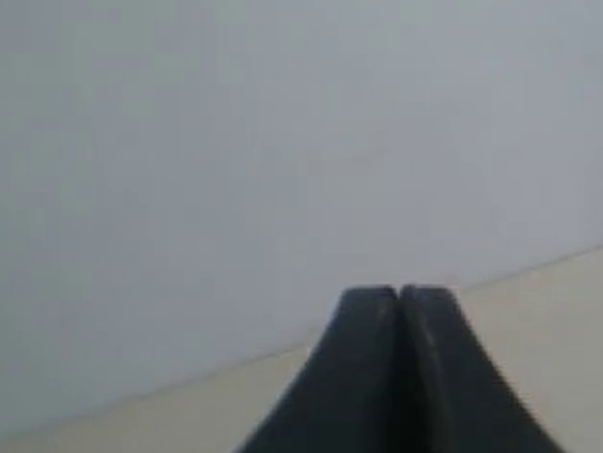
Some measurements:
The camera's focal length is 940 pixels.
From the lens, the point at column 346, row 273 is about 28.2 in away.
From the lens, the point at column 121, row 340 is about 27.8 in away.
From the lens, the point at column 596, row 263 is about 28.6 in away.
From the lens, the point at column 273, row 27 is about 25.0 in away.
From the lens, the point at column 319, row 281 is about 28.2 in away.
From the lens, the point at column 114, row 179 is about 26.0 in away.
